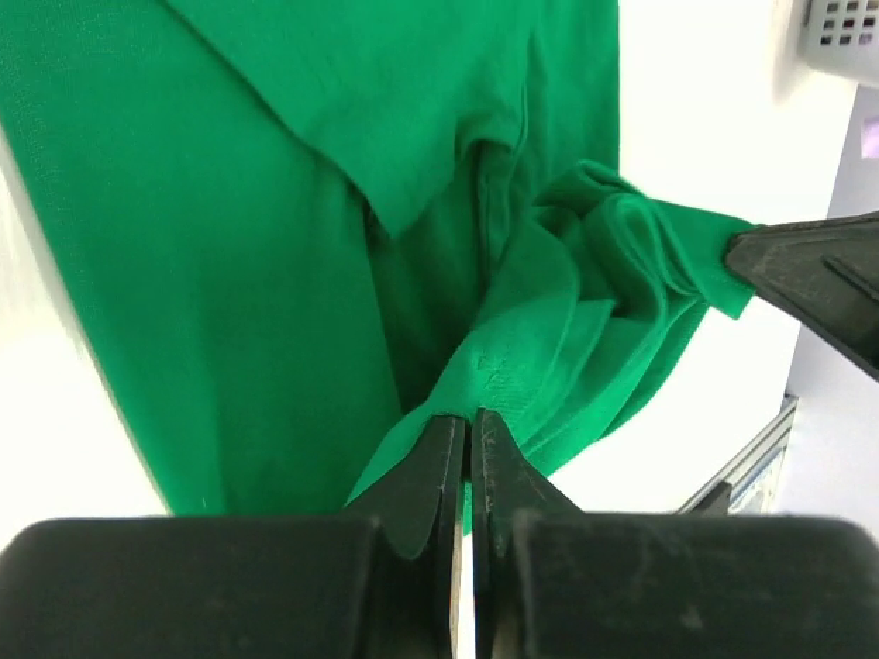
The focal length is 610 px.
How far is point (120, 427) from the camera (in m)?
0.179
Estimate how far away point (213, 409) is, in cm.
18.9
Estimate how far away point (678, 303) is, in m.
0.226
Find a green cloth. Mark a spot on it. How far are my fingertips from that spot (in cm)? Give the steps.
Where the fingertips would meet: at (461, 414), depth ~ 14.9 cm
Green cloth: at (364, 254), depth ~ 21.4 cm
Ahead = object depth - fingertip depth = 21.4 - 14.9 = 6.5 cm
Right of the fingertips ~ -3.6 cm
Down from the fingertips ~ -4.8 cm
Total distance = sqrt(ahead**2 + right**2 + down**2) = sqrt(6.5**2 + (-3.6)**2 + (-4.8)**2) = 8.8 cm
